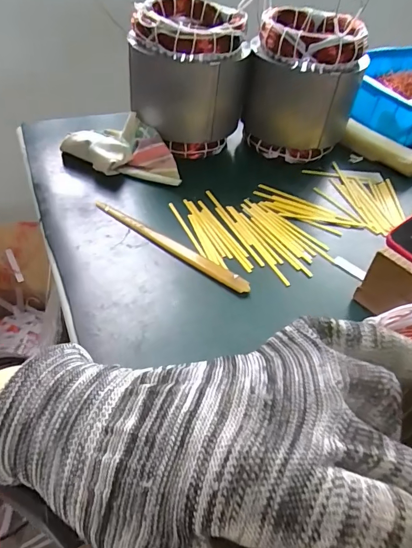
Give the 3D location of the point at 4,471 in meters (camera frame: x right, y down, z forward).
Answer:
(-0.069, 0.068, 0.138)

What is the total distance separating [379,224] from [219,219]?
20.2cm

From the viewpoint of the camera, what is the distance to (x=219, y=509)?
0.104 metres

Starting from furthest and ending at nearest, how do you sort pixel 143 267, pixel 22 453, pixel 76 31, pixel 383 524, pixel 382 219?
1. pixel 76 31
2. pixel 382 219
3. pixel 143 267
4. pixel 22 453
5. pixel 383 524

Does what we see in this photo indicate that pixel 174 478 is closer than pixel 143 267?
Yes

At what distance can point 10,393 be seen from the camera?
14.0 cm

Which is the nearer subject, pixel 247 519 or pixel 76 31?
pixel 247 519

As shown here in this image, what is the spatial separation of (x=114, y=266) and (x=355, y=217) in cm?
30.5

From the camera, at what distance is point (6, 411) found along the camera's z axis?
0.138 metres

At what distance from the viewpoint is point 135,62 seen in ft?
1.711

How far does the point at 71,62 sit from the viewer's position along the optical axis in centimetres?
127.1

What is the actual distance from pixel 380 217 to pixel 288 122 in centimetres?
17.9

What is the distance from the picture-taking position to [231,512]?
4.05 inches

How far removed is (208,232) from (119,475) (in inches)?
14.72

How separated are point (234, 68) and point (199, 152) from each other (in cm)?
11.5

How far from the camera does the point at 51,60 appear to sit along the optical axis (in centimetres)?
127.7

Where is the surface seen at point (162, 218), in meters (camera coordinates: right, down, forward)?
(-0.052, -0.067, 0.491)

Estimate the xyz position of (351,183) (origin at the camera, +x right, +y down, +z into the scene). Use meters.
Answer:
(0.205, -0.127, 0.575)

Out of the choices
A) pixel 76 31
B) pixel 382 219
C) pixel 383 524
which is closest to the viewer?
pixel 383 524

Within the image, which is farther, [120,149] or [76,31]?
[76,31]

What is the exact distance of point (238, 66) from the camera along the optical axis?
51.4 cm

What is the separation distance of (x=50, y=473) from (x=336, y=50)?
0.534 meters

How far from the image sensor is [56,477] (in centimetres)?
12.7
